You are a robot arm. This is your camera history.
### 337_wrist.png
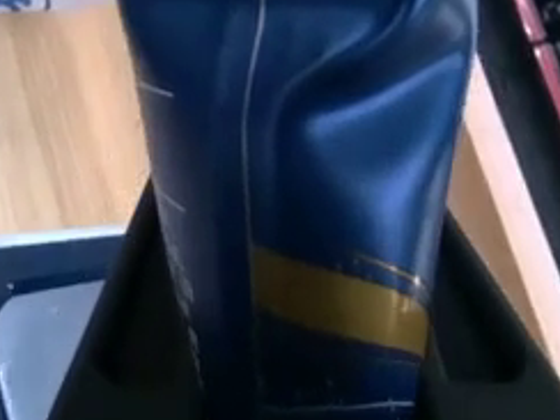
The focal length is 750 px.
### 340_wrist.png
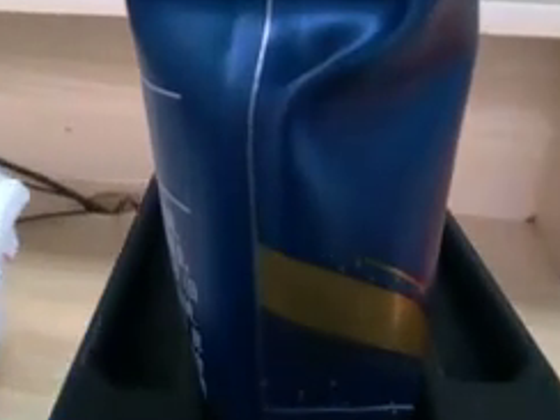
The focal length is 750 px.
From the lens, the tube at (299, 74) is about 0.059 meters away.
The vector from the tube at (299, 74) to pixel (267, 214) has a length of 0.012 meters.
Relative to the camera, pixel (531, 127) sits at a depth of 0.563 meters.
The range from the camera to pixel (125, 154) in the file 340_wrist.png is 0.612 meters.
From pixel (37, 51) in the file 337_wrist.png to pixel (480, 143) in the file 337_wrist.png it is 0.239 meters.
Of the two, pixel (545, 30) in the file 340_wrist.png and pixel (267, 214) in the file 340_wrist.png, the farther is pixel (545, 30) in the file 340_wrist.png.
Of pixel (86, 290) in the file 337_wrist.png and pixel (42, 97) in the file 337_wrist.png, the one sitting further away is pixel (42, 97) in the file 337_wrist.png.
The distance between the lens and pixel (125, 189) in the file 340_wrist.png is 0.612 meters.
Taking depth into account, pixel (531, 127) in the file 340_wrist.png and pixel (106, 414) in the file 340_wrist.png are 0.534 meters apart.
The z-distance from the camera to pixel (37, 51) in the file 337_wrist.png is 0.332 meters.
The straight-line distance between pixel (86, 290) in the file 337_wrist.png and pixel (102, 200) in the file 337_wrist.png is 0.158 meters.
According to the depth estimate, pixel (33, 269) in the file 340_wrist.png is 0.481 meters from the camera.
